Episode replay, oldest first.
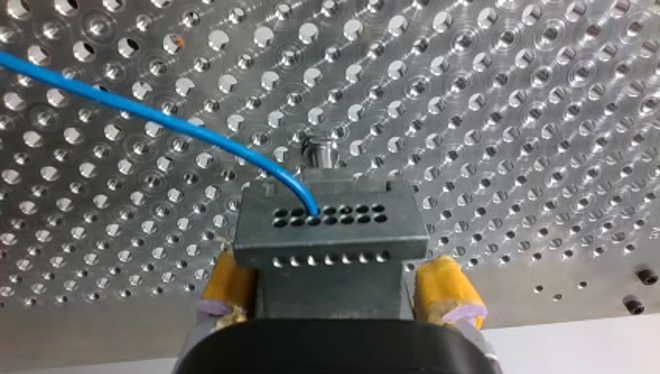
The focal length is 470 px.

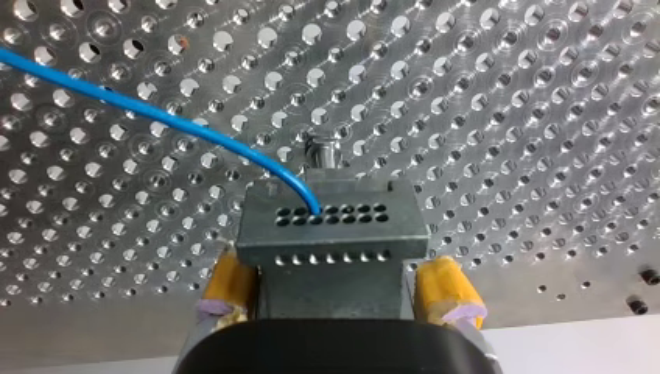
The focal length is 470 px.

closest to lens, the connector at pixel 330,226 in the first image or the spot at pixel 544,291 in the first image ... The connector at pixel 330,226 in the first image
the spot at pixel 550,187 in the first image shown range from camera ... 0.265 meters
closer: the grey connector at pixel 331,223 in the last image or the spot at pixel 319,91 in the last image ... The grey connector at pixel 331,223 in the last image
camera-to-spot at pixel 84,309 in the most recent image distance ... 0.304 meters
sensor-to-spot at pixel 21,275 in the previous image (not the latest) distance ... 0.281 meters
